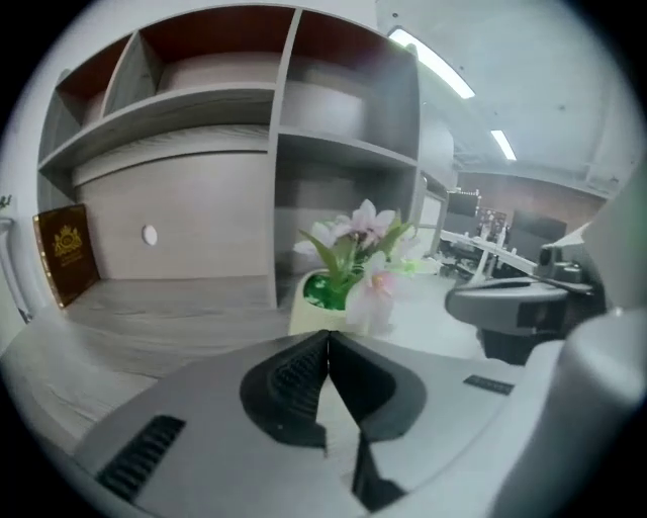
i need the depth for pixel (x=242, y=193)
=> I'd estimate 28.1 cm.
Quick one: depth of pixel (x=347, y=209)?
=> I'd estimate 37.5 cm.
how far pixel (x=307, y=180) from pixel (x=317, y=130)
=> Somewhere around 11.9 cm.
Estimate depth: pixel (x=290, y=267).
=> The camera is 37.9 cm from pixel (x=290, y=267).
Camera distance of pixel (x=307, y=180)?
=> It's about 31.7 cm away.
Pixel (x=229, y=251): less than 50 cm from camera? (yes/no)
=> Yes
